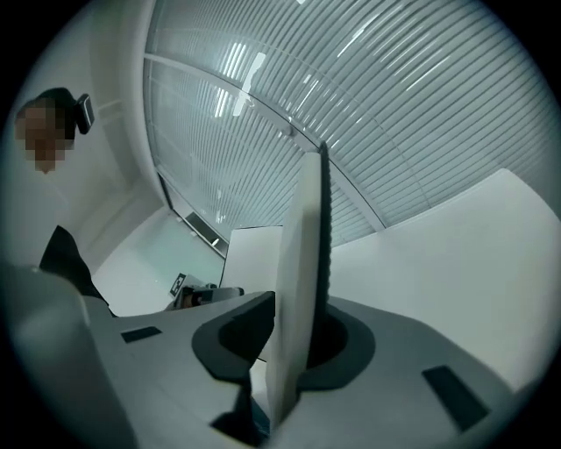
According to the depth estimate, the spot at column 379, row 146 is 28 centimetres from the camera.
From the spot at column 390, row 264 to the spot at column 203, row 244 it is 238 centimetres.
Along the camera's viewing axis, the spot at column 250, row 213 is 79 centimetres out.
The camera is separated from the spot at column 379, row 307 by 22 centimetres.
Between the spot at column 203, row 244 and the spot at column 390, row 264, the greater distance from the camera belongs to the spot at column 203, row 244.
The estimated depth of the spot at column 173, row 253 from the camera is 179 centimetres.
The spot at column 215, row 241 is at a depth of 211 centimetres.
